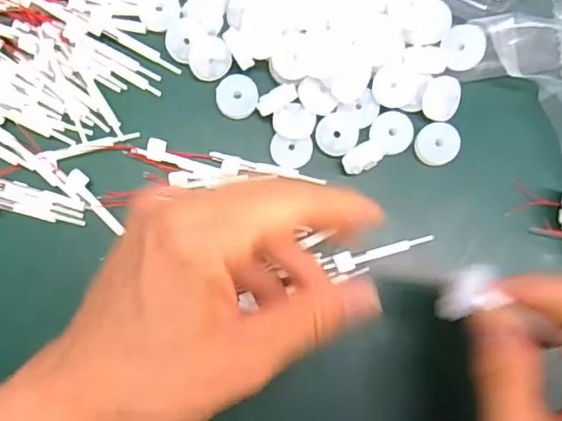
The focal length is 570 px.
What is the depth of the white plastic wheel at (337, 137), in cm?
28.2
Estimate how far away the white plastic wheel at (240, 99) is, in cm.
28.5
